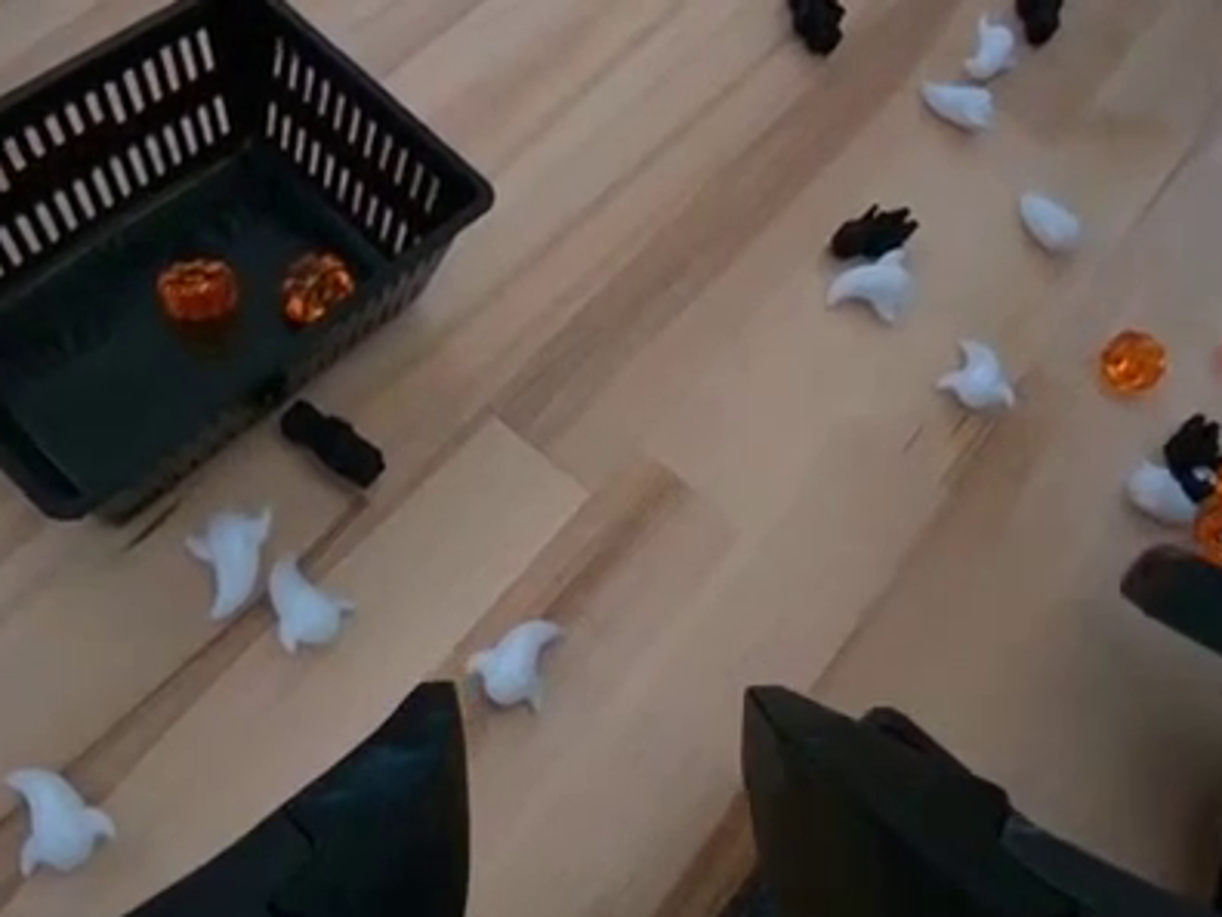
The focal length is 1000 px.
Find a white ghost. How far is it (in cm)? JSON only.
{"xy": [72, 829], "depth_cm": 26.0}
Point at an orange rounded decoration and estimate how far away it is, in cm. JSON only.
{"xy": [1134, 353], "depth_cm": 38.3}
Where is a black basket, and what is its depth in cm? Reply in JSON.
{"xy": [208, 143], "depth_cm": 33.6}
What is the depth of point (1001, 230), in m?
0.403
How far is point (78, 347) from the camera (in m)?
0.312
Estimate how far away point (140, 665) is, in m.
0.283
